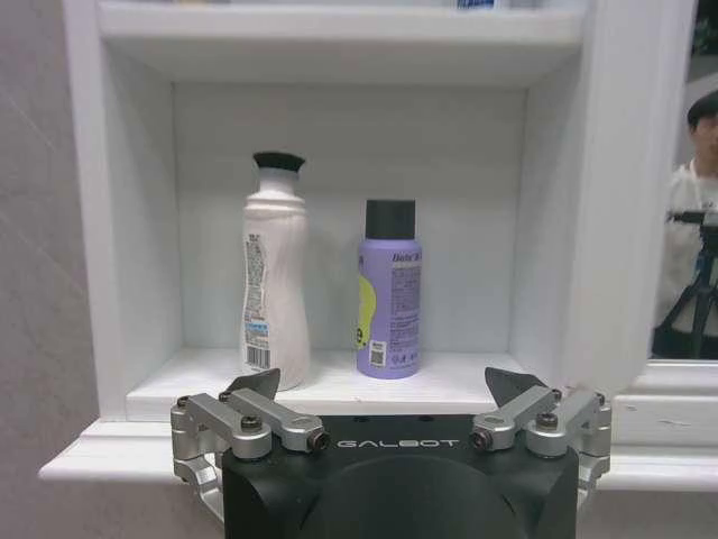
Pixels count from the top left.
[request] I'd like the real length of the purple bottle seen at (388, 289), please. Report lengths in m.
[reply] Estimated 0.120 meters.
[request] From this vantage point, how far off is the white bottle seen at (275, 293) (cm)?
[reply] Close to 26.9 centimeters.
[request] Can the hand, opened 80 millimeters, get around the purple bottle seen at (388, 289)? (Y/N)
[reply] Y
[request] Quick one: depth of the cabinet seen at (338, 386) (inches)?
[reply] I'd say 11.4 inches.
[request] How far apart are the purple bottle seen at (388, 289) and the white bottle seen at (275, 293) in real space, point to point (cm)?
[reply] About 7.4 centimeters.
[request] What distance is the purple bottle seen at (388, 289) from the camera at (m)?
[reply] 0.291 meters, roughly.
